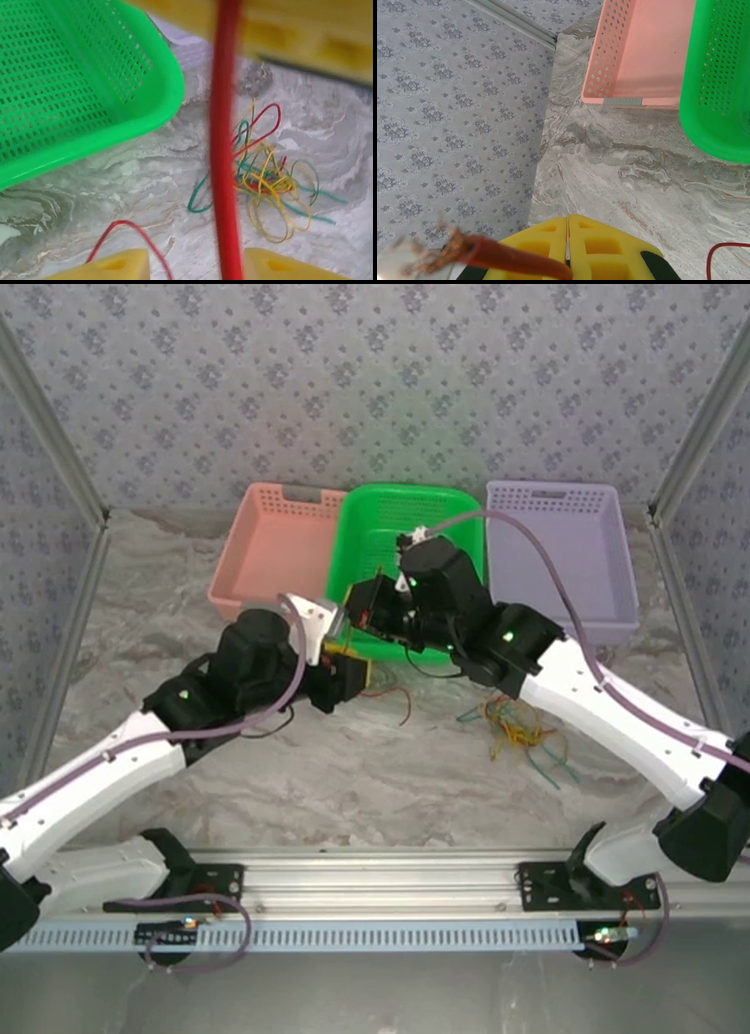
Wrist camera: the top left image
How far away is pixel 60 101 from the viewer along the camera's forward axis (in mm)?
376

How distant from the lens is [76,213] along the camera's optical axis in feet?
1.079

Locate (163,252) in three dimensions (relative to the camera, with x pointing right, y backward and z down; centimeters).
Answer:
(-2.3, -34.1, 10.9)

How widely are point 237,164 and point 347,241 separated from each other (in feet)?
0.557

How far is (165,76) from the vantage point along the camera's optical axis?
335 mm

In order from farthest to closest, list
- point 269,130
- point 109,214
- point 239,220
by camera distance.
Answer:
point 269,130, point 239,220, point 109,214

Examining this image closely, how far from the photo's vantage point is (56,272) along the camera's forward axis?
0.297m

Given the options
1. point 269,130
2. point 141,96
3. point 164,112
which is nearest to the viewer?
point 164,112

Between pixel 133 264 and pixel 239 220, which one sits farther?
pixel 239 220

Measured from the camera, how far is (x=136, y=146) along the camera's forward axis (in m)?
0.391

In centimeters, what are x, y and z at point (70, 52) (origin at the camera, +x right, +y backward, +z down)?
(-13.9, -41.8, -10.4)

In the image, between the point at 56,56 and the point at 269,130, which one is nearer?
the point at 56,56

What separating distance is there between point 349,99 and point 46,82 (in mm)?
490

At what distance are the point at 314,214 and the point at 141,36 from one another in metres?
0.300

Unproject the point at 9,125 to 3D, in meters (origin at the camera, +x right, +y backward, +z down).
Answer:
(-0.173, -0.341, -0.014)

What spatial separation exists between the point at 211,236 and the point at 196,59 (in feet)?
0.751

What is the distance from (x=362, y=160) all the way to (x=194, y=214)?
12.09 inches

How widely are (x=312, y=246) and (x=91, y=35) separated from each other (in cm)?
35.9

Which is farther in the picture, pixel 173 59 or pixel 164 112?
pixel 173 59

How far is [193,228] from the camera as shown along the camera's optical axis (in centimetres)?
36.6

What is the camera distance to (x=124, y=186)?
0.361m

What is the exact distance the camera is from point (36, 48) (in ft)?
1.318

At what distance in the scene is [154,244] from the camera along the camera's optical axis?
0.342 m
